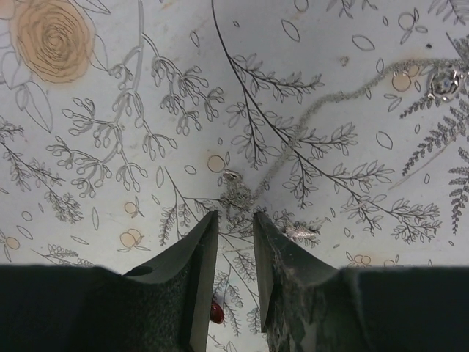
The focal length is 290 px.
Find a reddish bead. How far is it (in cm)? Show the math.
Pixel: (217, 317)
Endpoints: (217, 303), (217, 323)
Apparent size = 323 - 303 = 20 px
True size: about 1.1 cm
Depth = focal length * true size / apparent size = 290 * 1.1 / 20 = 15.9 cm
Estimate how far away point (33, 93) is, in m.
0.14
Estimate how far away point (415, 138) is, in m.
0.13
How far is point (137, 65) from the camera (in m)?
0.14
